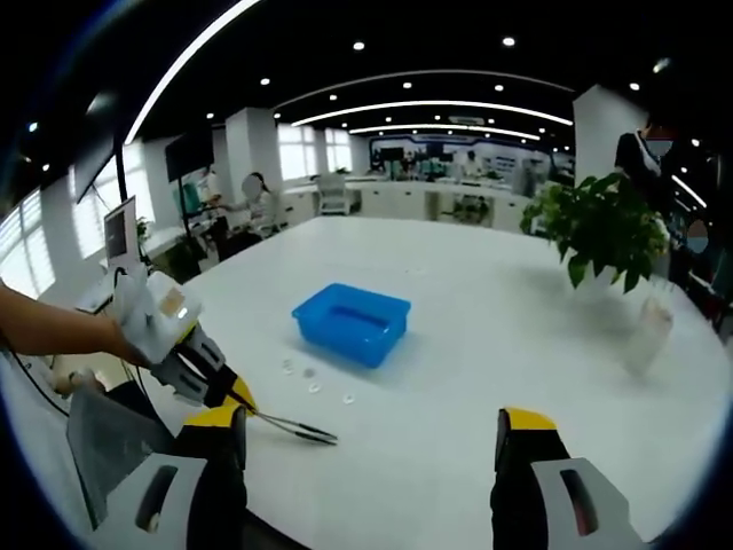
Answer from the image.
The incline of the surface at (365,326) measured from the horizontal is 1 degree.
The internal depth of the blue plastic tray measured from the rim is 5.0 cm.
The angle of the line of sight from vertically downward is 64 degrees.
